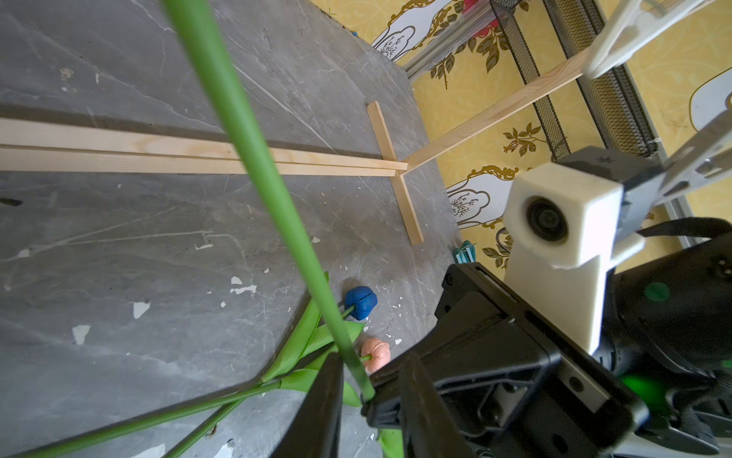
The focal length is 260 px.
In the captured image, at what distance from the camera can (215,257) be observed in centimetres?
22.5

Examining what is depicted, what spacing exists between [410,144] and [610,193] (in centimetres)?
56.9

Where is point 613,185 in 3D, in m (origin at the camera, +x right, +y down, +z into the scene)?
(0.079, -0.011, 0.082)

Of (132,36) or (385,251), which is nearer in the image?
(132,36)

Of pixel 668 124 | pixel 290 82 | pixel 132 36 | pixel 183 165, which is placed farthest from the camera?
pixel 668 124

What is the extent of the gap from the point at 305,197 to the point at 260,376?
0.608ft

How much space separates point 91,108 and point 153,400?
8.00 inches

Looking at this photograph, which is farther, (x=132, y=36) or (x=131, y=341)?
(x=132, y=36)

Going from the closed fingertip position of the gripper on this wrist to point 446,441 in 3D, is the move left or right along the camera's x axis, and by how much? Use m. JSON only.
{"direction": "right", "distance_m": 0.017}

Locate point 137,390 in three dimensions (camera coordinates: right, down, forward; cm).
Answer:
(-15.1, 10.3, 16.7)

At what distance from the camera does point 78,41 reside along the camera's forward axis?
19.7 cm

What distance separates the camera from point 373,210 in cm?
42.4

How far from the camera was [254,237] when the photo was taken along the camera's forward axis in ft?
0.84

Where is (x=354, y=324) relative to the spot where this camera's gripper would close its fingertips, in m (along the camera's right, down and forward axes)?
(-0.016, 0.059, 0.198)

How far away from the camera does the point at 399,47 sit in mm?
700

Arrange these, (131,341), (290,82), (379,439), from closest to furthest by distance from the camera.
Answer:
(131,341), (379,439), (290,82)

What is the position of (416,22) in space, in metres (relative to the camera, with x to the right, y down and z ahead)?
(0.123, -0.471, 0.643)

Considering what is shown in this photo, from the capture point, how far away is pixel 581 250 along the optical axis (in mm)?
84

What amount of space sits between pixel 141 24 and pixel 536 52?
747mm

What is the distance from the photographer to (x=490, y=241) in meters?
0.72

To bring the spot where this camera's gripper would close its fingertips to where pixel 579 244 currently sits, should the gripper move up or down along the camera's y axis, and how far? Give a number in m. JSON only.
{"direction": "up", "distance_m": 0.044}

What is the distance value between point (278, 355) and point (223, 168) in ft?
0.55

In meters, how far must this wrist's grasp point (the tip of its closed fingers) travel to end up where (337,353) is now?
0.01

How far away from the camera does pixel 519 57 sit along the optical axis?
0.63 m

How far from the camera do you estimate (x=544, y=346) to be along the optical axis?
0.11 meters

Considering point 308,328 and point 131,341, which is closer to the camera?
point 131,341
